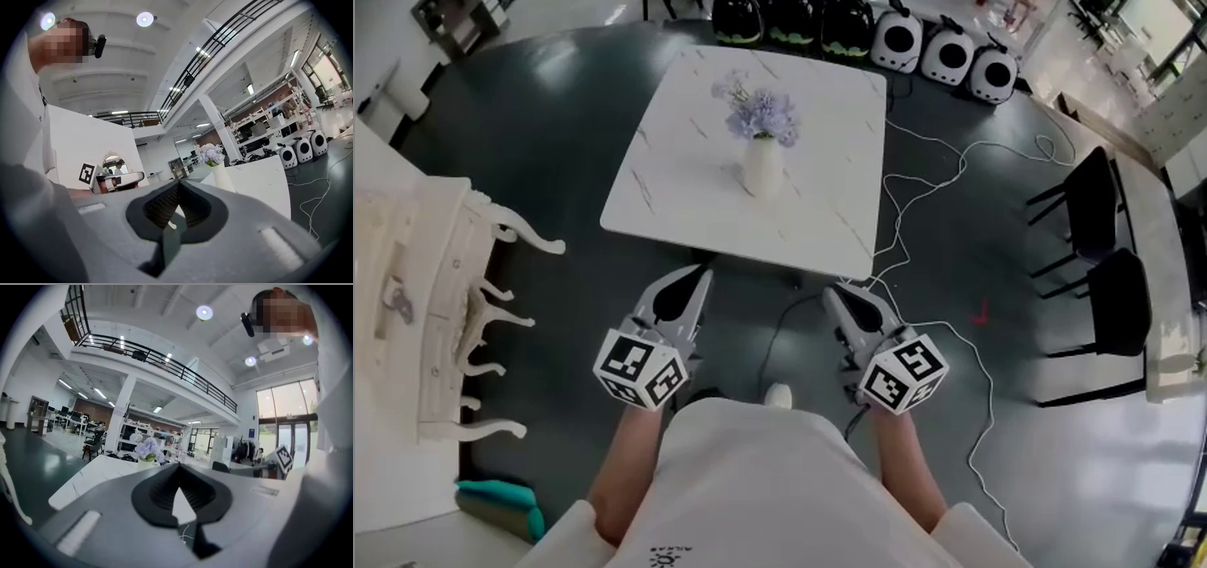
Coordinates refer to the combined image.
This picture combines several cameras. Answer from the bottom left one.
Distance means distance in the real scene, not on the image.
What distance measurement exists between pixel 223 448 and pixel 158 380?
184.83 inches

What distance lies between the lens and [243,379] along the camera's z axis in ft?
13.61

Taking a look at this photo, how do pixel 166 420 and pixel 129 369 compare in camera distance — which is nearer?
pixel 129 369

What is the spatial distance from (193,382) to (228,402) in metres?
2.65

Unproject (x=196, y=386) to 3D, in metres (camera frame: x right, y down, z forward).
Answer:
(0.763, -1.470, 3.079)

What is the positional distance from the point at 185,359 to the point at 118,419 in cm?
525.9

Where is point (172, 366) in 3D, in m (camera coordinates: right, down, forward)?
(-0.158, -2.112, 2.691)

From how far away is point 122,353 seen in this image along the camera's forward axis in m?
1.90

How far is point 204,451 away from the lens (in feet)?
19.35

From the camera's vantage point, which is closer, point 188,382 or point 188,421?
point 188,382

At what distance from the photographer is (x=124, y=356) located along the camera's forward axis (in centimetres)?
159.2

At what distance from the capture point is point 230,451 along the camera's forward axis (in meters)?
3.88

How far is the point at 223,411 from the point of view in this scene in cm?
343.8

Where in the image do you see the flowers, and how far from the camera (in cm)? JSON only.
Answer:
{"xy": [148, 449], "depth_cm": 33.8}

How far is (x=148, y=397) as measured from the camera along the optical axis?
3.66 m

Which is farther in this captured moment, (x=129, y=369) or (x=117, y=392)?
(x=117, y=392)

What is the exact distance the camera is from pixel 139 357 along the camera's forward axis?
2138 millimetres

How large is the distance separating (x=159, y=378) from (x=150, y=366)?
40.0 cm
